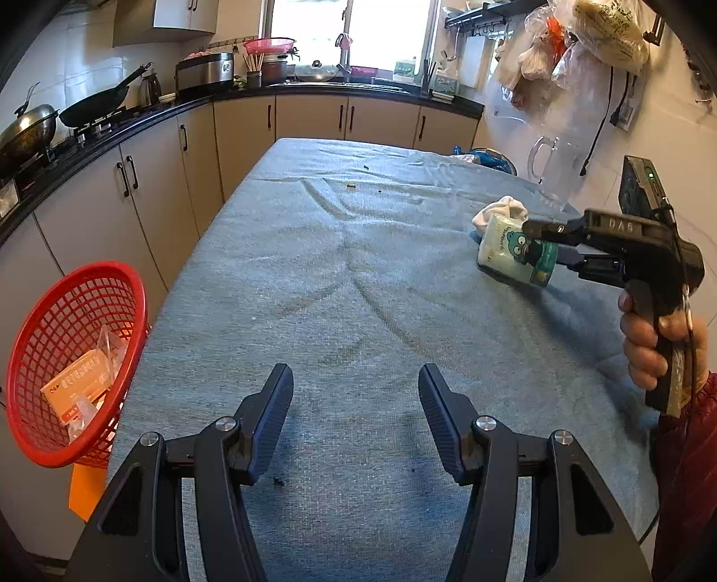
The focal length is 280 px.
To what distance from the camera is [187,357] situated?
0.149m

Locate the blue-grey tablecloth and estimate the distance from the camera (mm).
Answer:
[358, 278], 221 mm

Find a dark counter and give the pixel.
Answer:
[137, 124]

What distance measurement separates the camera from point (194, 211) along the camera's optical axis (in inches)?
45.63

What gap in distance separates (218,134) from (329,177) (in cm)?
131.3

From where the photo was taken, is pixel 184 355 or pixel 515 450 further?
pixel 184 355

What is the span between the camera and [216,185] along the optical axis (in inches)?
52.99

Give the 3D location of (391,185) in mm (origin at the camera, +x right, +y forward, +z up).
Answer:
(49, 362, 159)

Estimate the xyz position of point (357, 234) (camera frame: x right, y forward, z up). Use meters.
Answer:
(0.001, 0.263, 0.062)

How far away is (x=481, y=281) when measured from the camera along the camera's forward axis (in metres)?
0.240

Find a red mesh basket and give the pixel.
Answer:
(107, 266)

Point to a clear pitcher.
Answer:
(551,170)

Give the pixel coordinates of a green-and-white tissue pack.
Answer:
(511, 255)

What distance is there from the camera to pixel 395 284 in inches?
8.72

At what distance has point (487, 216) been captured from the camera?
26.4 centimetres

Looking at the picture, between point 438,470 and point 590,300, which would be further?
point 590,300

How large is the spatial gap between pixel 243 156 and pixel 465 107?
126.7 cm

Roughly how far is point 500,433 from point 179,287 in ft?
0.738

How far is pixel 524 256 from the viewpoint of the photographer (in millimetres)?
230

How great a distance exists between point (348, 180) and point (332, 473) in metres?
0.344

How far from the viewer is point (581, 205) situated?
58.5 cm

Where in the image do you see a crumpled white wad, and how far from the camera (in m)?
(500, 210), 0.253 m

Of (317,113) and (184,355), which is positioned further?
(317,113)
